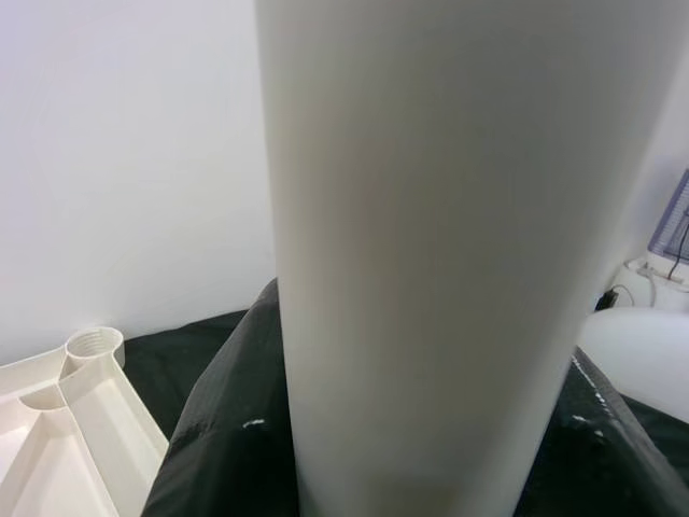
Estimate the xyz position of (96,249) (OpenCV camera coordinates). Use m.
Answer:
(-0.255, -0.005, 0.440)

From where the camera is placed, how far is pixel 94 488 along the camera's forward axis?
1.029 feet

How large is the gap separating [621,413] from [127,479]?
368 millimetres

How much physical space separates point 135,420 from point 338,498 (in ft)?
1.289

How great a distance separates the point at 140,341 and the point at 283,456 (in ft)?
1.611

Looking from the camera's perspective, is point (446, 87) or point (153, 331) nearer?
point (446, 87)

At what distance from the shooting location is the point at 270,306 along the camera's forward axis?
0.249 feet

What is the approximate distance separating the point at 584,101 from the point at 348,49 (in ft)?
0.089

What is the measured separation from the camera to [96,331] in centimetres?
45.1

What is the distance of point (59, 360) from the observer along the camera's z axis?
38.9 centimetres

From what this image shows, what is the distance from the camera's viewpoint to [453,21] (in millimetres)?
47

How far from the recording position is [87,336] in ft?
1.437

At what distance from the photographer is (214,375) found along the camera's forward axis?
0.064 m

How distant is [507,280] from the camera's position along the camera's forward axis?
5.6 centimetres

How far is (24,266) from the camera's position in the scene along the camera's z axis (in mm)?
406

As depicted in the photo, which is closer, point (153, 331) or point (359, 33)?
point (359, 33)

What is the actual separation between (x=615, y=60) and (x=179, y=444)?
70mm

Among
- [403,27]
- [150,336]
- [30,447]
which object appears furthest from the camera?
[150,336]

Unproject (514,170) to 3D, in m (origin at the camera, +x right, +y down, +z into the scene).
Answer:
(0.019, -0.010, 0.052)

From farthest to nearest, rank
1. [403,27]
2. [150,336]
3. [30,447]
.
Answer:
1. [150,336]
2. [30,447]
3. [403,27]

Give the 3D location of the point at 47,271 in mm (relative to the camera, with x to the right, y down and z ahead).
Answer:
(-289, 17, 419)

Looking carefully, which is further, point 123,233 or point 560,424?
point 123,233

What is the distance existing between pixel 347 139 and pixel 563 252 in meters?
0.031
